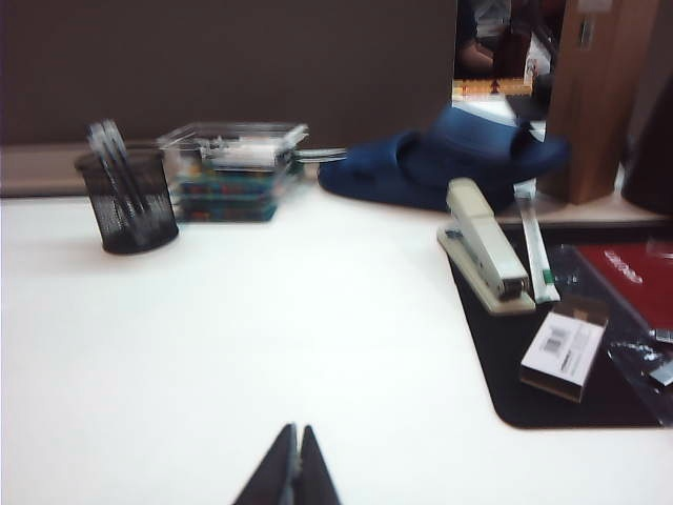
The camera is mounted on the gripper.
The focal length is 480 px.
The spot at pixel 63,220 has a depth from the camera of 62.1 centimetres.
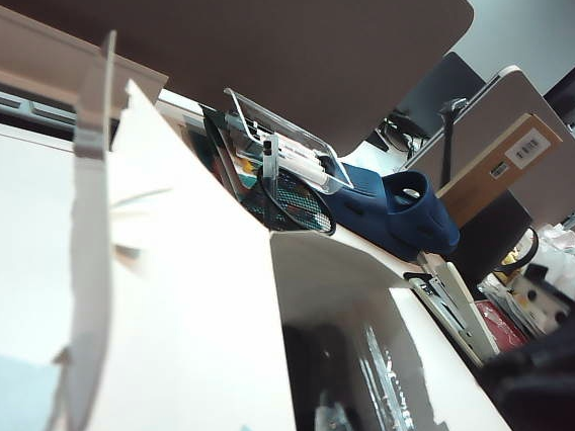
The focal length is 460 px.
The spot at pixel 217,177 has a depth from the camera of 54.0 centimetres.
